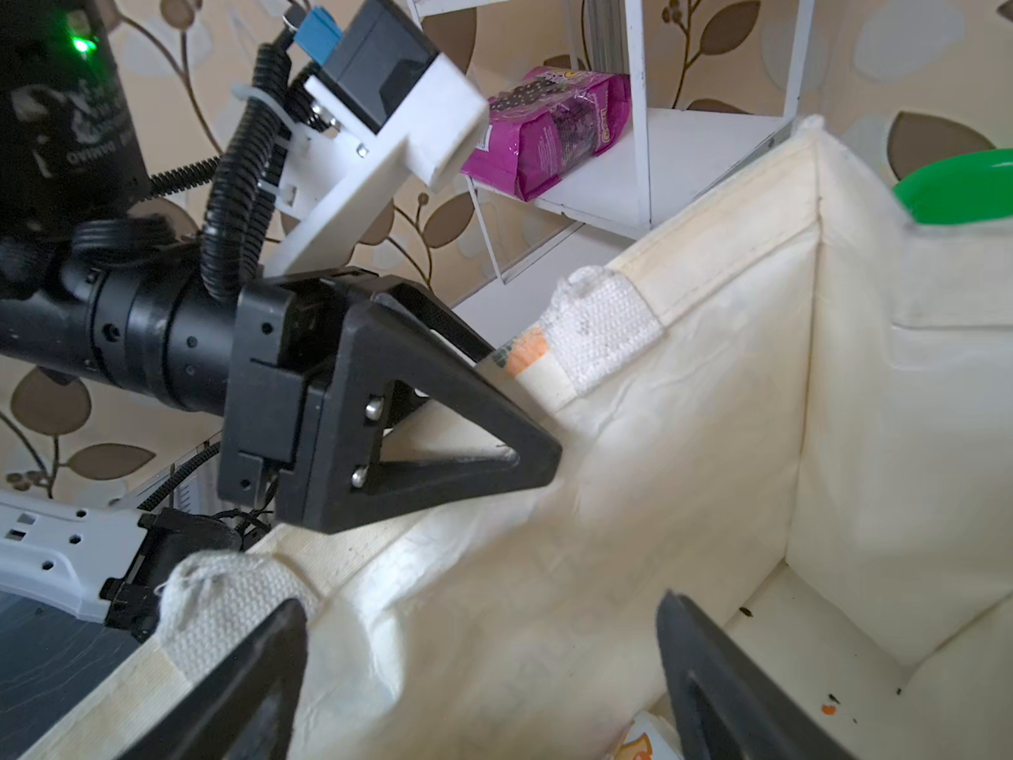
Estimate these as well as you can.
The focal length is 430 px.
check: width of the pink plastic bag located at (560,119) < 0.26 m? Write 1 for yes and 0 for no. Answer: 1
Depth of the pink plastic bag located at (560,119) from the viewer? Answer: Estimated at 17.0 in.
